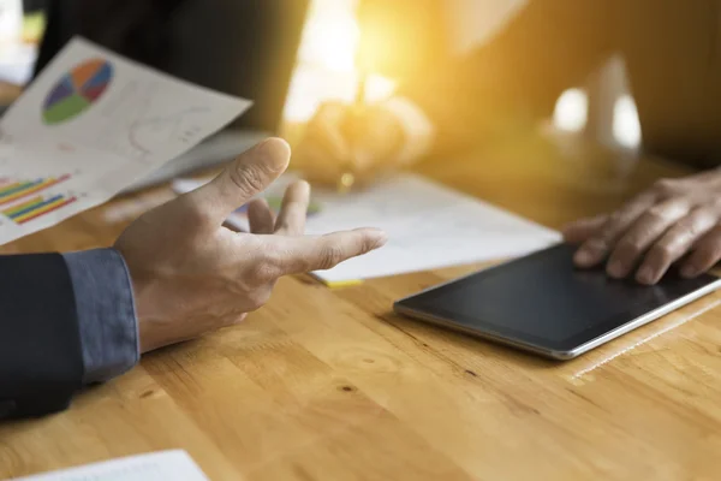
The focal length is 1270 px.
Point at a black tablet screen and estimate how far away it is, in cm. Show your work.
Location: (548, 298)
Opposite edges: (401, 303), (714, 279)
Size in the image = √((714 - 401)² + (303 - 279)²) = 314 px
Real size ≈ 21.7 cm
Depth = focal length · real size / size in the image = 1270 · 21.7 / 314 = 87.8 cm
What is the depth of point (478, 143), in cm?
130.6
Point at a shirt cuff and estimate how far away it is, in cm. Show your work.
Location: (103, 313)
Opposite edges: (95, 249), (113, 376)
Size in the image = √((113 - 95)² + (376 - 249)²) = 128 px
Real size ≈ 7.7 cm
Depth = focal length · real size / size in the image = 1270 · 7.7 / 128 = 76.4 cm
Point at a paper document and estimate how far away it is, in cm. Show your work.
Location: (412, 225)
Opposite edges: (174, 185), (560, 236)
Size in the image = √((560 - 174)² + (236 - 185)²) = 389 px
Real size ≈ 32.4 cm
Depth = focal length · real size / size in the image = 1270 · 32.4 / 389 = 105.8 cm
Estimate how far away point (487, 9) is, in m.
1.35
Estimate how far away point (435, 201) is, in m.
1.13
